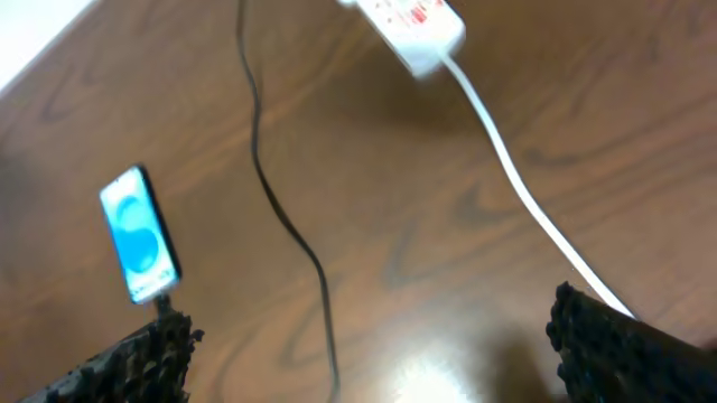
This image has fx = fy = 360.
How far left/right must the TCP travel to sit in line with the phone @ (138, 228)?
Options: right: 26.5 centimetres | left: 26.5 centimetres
left: 26.5 centimetres

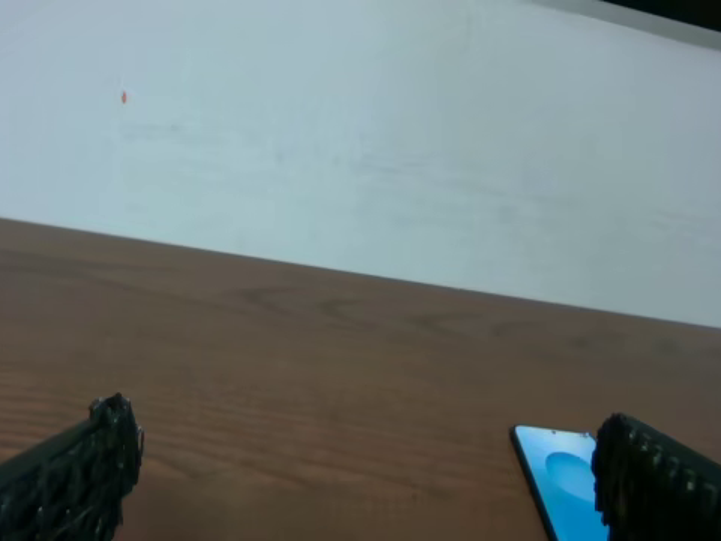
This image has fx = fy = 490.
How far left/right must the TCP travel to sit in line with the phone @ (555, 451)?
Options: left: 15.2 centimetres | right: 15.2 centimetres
right: 15.2 centimetres

